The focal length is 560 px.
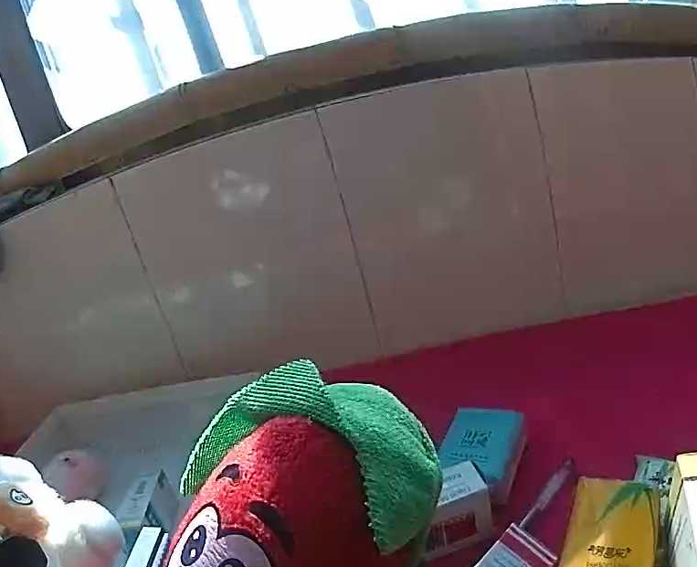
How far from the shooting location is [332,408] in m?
0.093

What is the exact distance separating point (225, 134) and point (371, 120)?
0.128 m

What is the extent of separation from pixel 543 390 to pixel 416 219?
0.189 m

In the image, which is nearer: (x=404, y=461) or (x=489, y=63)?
(x=404, y=461)

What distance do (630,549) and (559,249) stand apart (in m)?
0.339

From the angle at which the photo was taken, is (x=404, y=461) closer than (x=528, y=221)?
Yes

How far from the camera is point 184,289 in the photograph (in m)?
0.527

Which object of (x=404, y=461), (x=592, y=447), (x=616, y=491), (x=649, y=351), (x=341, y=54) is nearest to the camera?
(x=404, y=461)

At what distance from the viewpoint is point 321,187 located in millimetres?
504

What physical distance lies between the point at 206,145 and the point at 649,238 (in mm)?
440

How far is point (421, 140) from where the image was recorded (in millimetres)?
496

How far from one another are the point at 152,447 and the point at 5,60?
49.7cm

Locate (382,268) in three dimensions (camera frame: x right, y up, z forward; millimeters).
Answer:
(32, 15, 529)

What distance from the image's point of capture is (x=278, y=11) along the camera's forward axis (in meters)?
0.652

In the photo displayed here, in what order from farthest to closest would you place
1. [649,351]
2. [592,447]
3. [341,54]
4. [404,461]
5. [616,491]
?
[341,54], [649,351], [592,447], [616,491], [404,461]

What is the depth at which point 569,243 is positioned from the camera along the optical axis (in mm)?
527

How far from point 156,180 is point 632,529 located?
1.514 feet

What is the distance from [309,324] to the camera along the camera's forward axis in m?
0.543

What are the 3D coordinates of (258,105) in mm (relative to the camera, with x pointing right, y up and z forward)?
(-79, 172, 516)

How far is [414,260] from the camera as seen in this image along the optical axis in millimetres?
528

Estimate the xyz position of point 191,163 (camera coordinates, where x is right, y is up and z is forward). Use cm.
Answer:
(-13.7, 11.3, 49.1)

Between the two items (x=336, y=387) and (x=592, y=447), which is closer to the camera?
(x=336, y=387)

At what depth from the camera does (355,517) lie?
3.34 inches
